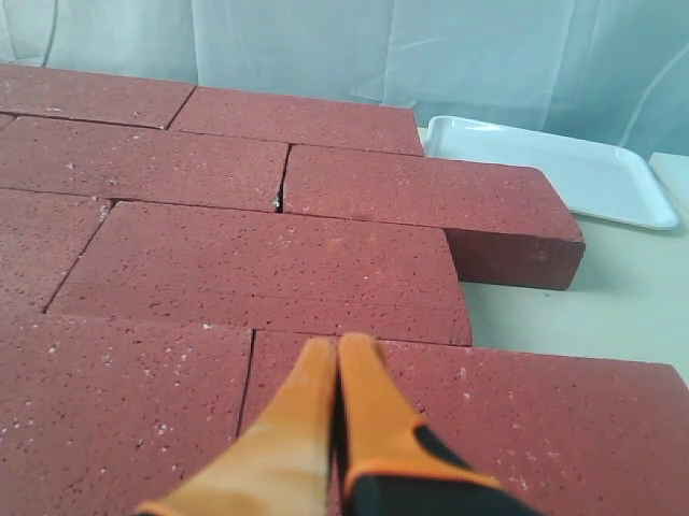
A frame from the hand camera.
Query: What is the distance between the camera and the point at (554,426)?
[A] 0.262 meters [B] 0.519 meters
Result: [A] 0.262 meters
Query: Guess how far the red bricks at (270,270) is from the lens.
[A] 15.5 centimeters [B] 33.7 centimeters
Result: [B] 33.7 centimeters
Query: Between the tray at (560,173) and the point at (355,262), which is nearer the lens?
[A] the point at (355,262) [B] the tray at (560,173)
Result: [A] the point at (355,262)
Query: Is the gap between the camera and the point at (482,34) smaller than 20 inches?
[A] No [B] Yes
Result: [A] No
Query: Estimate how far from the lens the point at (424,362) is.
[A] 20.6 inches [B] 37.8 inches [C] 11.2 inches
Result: [C] 11.2 inches
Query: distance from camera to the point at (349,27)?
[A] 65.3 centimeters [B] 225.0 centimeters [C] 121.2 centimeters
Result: [A] 65.3 centimeters
